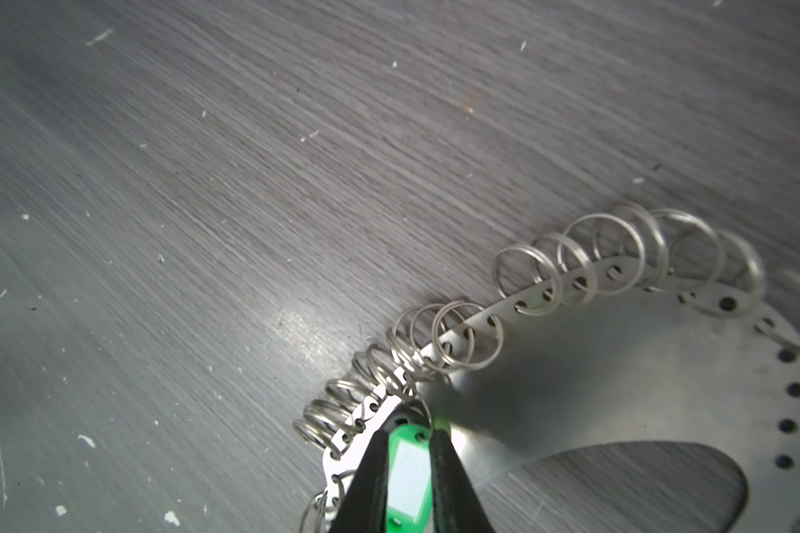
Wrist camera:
1. depth from camera for the green tag at x=408, y=511
A: 0.11 m B: 0.22 m
A
2. how much to move the arm left or right and up or down so it lines up with the green tag at x=408, y=511
A: right by 0.00 m, down by 0.04 m B: right by 0.00 m, up by 0.04 m
A
